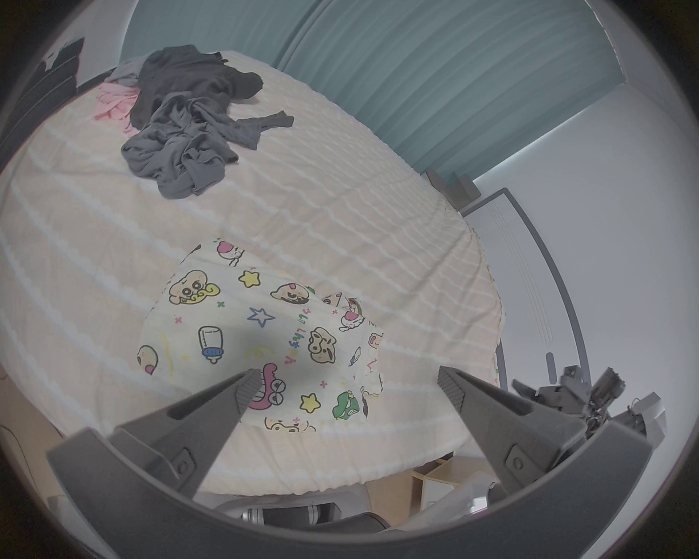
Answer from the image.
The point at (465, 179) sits 1.400 m from the camera.
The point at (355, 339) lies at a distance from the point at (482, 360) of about 0.664 m.
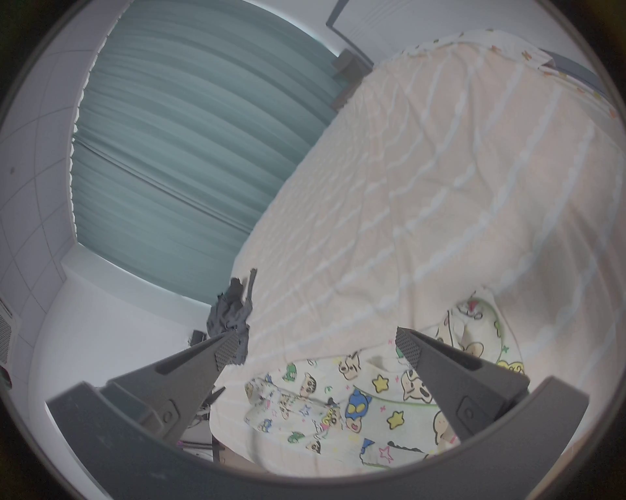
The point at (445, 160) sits 0.221 m from the camera.
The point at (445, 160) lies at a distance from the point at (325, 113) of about 1.375 m.
